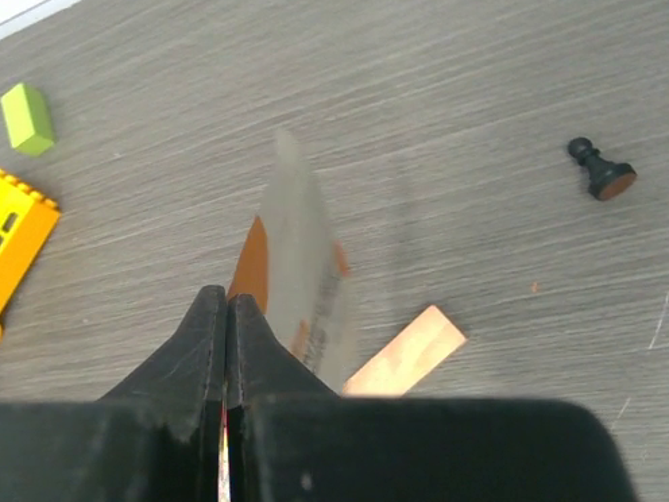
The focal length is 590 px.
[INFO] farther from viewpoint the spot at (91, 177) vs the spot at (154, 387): The spot at (91, 177)
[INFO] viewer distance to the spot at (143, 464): 3.6 cm
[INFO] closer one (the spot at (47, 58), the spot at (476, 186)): The spot at (476, 186)
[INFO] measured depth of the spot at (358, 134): 35.7 cm
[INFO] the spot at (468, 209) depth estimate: 33.1 cm
